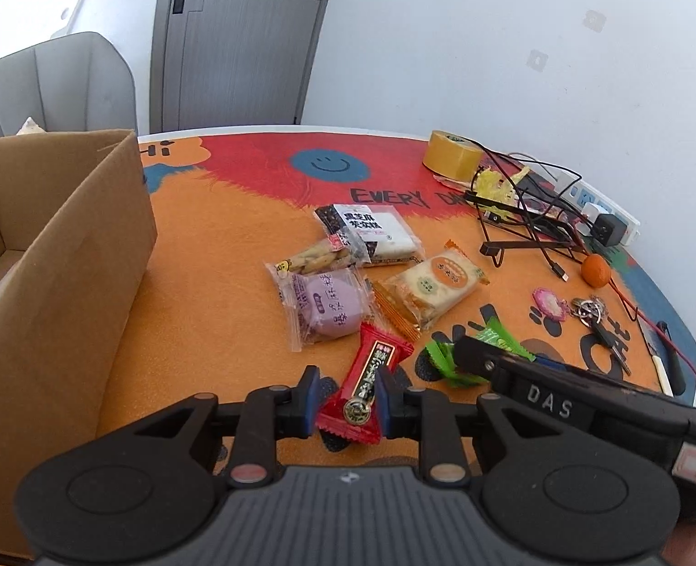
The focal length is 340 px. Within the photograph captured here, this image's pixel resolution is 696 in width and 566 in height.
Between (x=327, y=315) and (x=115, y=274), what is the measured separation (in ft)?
0.39

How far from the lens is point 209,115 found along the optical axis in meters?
1.61

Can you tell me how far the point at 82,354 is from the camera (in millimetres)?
109

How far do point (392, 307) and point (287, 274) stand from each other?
72 mm

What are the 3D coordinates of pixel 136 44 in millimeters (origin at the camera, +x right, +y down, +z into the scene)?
(-1030, -1176, 1102)

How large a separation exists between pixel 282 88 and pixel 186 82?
55.3 cm

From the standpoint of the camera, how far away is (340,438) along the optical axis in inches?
6.40

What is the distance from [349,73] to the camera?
53.18 inches

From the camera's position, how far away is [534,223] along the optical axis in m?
0.43

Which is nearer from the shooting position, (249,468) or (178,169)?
(249,468)

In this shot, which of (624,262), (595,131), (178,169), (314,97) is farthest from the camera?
(314,97)

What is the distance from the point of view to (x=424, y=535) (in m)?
0.04

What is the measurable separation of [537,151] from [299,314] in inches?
30.70

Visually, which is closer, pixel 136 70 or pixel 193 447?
pixel 193 447

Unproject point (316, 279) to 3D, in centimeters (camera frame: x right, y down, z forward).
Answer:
(-1.9, -0.2, 20.4)

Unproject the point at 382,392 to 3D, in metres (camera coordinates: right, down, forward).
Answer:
(0.012, 0.039, 0.116)

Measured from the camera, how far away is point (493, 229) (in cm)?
37.3

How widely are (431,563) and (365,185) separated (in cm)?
36.8

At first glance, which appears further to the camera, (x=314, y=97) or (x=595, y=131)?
(x=314, y=97)

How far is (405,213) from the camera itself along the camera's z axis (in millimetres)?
345

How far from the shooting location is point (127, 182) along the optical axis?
0.473ft

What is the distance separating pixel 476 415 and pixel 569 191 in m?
0.63

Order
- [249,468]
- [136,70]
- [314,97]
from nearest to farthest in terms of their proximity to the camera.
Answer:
[249,468]
[136,70]
[314,97]
